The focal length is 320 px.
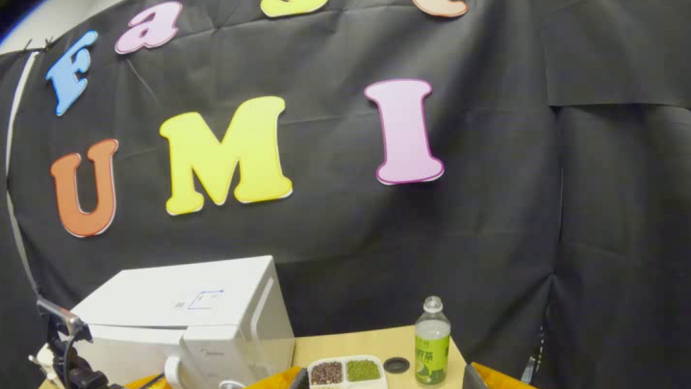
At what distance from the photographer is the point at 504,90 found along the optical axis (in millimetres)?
741

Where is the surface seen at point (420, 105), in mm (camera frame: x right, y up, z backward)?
(186, 272, -761)

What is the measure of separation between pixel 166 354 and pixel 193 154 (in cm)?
58.1

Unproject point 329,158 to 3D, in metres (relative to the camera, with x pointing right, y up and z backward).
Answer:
(-0.041, 0.106, -0.784)

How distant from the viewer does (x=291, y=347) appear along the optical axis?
0.623 meters

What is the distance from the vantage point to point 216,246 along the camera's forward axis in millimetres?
771

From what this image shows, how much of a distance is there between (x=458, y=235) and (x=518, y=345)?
1.842 ft

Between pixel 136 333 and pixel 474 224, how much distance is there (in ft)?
2.749

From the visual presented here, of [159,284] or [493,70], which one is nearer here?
[159,284]

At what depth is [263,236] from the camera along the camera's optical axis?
786 millimetres

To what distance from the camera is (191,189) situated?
75.4cm

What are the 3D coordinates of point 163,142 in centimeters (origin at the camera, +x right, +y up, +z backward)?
(-49.9, 18.6, -72.9)

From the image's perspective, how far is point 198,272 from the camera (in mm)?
591

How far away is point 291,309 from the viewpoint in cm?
80.7

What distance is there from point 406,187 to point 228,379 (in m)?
0.641

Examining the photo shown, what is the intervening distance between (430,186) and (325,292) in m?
0.435

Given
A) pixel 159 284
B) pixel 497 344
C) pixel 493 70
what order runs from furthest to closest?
pixel 497 344, pixel 493 70, pixel 159 284

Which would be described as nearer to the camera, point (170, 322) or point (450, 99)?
point (170, 322)

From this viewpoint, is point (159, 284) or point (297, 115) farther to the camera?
point (297, 115)

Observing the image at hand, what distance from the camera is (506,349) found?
847 millimetres

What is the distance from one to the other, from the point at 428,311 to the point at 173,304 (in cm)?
44.2

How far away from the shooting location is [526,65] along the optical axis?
71.3cm

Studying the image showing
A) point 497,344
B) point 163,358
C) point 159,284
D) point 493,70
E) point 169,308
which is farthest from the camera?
point 497,344
